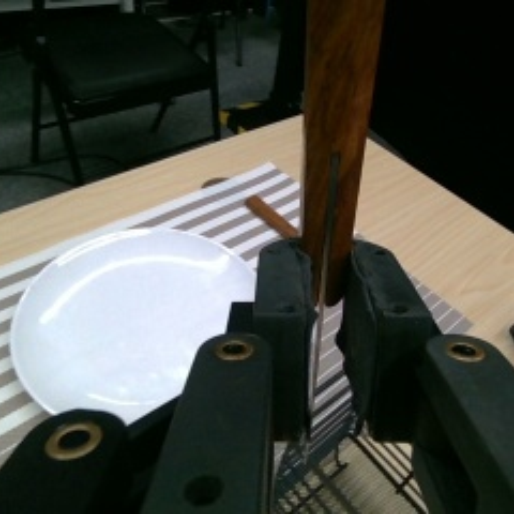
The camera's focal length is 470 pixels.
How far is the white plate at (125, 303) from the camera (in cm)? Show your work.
Physical size ≈ 19.0 cm
Opposite edges: (47, 410), (186, 234)
Size in the image = √((186 − 47)² + (410 − 234)²) = 224 px
Distance from the camera = focal length × physical size / size in the image = 470 × 19.0 / 224 = 39.9 cm
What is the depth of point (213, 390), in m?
0.06
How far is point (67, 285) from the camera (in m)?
0.39
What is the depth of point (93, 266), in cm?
40.7
